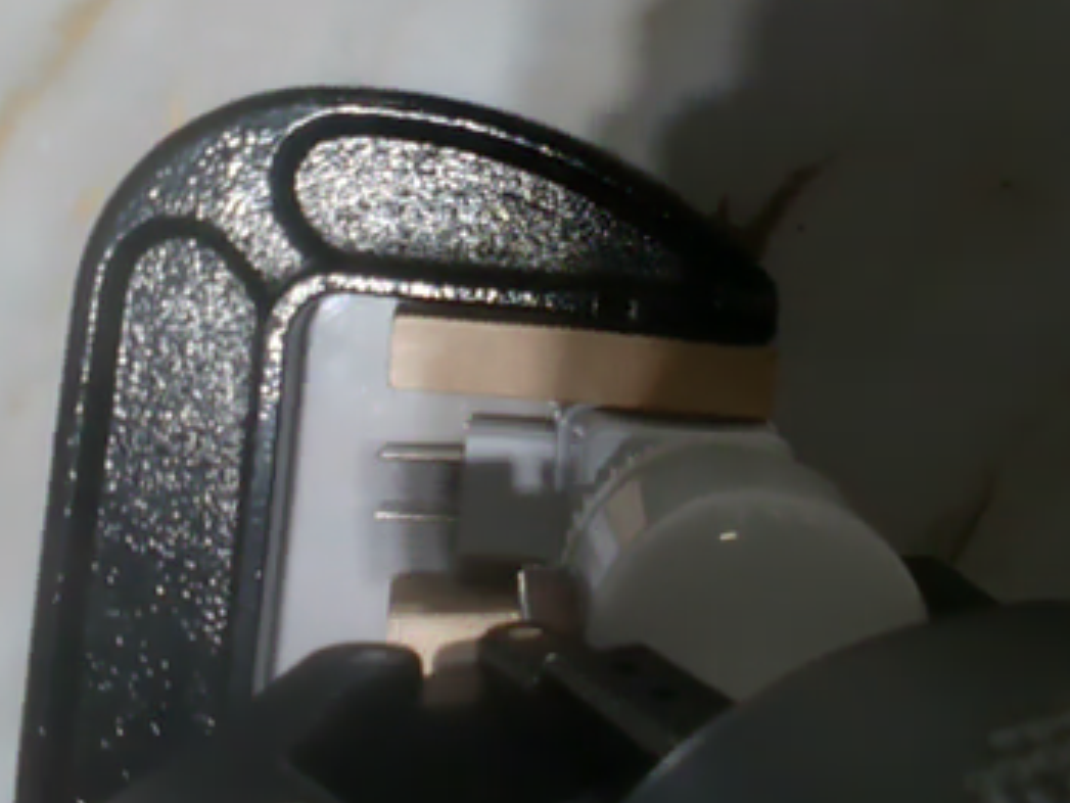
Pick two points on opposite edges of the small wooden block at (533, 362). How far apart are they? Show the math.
Physical span ~ 7.6 cm
Edge pixels: (390, 349), (775, 386)
Apparent span = sqrt((775 - 390)**2 + (386 - 349)**2) = 387 px
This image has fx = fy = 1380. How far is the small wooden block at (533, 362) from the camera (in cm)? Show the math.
Depth = focal length * physical span / apparent span = 1380 * 7.6 / 387 = 27.1 cm
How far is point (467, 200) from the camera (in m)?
0.277
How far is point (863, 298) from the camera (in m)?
0.297
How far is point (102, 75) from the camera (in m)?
0.287
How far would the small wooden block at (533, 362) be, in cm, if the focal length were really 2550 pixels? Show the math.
Depth = focal length * physical span / apparent span = 2550 * 7.6 / 387 = 50.1 cm
